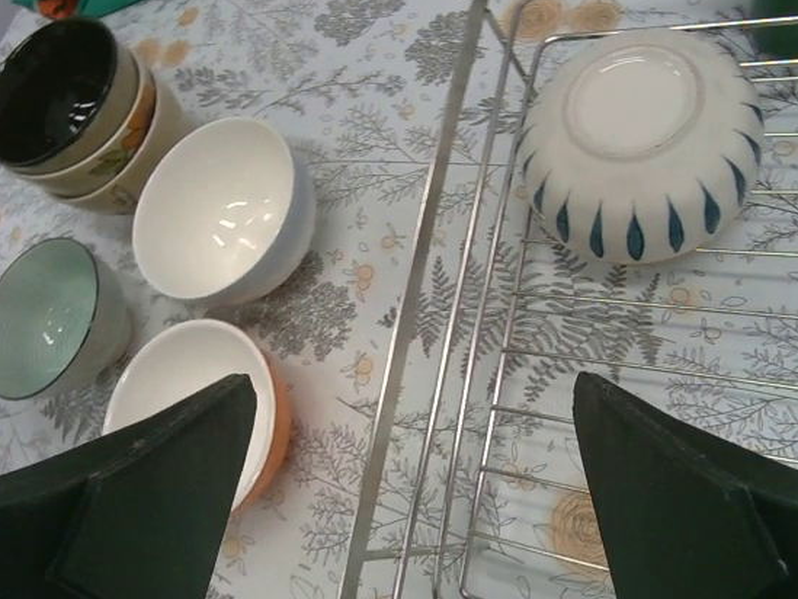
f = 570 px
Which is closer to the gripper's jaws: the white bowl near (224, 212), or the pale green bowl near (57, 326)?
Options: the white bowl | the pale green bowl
the white bowl
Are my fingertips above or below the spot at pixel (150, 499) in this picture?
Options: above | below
above
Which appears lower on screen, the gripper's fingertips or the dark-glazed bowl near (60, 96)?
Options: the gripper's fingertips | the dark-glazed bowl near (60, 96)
the gripper's fingertips
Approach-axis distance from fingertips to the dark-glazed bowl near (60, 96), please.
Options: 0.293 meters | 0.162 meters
0.293 meters
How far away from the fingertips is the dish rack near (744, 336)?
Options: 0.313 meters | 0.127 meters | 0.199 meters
0.199 meters
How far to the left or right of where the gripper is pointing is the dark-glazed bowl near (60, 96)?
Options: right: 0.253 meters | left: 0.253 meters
left: 0.253 meters
